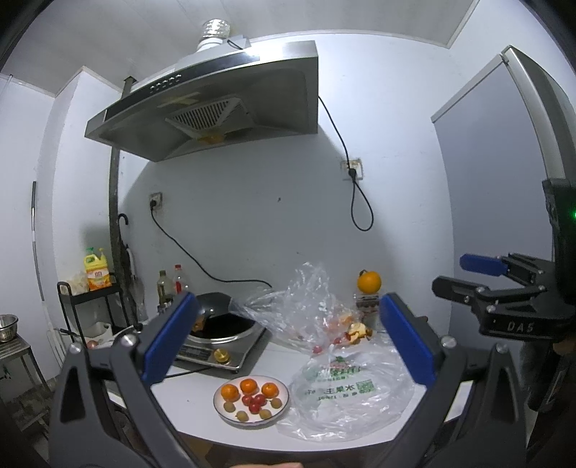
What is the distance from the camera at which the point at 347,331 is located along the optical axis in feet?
2.187

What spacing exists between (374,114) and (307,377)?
1111 millimetres

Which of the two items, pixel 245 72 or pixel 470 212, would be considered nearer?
pixel 245 72

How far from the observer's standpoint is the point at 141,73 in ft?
3.192

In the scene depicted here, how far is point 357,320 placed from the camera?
753 mm

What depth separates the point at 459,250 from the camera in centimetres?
63.3

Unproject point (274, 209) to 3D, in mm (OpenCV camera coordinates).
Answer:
(-55, -101, 970)

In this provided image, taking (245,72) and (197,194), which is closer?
(245,72)

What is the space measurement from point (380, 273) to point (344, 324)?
1.022 feet

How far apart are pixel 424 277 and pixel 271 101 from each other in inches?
39.37

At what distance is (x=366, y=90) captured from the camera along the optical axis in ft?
2.988

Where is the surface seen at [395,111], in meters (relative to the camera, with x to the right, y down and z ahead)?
(0.547, -0.609, 0.895)

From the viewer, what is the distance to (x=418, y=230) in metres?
0.891

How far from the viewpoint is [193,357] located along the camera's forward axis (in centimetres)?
52.3

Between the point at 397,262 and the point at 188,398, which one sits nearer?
the point at 188,398

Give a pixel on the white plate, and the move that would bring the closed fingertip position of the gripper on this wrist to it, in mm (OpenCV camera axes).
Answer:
(279,409), offset (-16, 361, 247)

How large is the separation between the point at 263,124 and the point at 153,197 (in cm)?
70.4

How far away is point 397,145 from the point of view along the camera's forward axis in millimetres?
899
